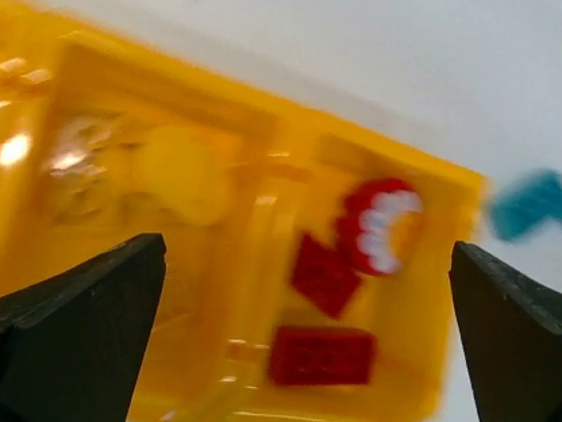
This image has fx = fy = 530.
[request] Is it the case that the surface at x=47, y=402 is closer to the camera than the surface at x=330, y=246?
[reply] Yes
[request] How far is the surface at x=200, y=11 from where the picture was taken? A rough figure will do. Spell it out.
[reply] Three hundred seventeen millimetres
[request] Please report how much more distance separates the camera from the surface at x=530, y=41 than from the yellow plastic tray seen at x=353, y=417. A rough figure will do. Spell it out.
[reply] Eighty-seven millimetres
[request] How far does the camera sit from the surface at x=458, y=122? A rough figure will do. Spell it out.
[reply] Three hundred eighty-three millimetres
